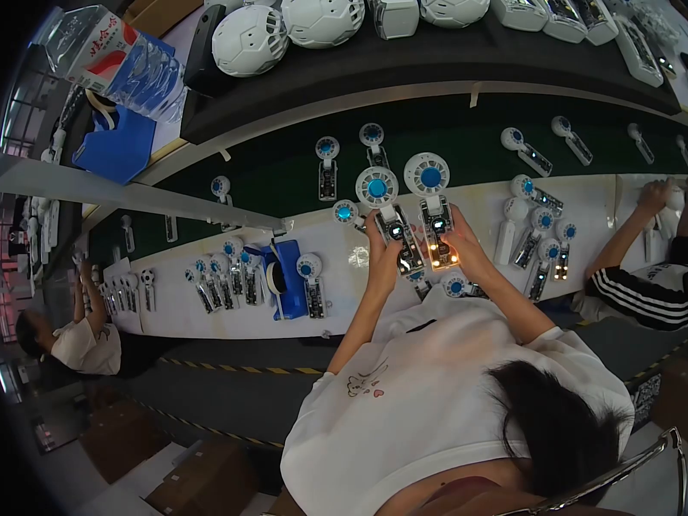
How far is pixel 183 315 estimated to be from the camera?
0.815 metres

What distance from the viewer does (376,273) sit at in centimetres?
38.1

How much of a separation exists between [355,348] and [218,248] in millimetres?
551

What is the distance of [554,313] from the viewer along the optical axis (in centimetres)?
104.0

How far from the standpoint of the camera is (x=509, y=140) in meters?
0.526

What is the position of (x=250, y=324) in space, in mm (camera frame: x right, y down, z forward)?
(-281, 196, 734)

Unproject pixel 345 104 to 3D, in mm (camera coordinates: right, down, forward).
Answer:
(-2, -146, 222)

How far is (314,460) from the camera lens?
19.2 cm

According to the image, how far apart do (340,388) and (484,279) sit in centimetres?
24.7

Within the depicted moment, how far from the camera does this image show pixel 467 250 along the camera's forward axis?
33.6cm

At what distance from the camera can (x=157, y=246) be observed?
83.1 centimetres

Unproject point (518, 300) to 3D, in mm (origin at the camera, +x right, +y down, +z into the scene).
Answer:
(260, 65, 332)

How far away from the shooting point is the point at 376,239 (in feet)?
1.288

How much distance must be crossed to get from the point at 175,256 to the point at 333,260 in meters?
0.581

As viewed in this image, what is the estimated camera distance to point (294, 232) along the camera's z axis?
2.317 feet

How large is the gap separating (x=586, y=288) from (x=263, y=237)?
37.17 inches

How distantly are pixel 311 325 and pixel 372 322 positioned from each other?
0.319 m
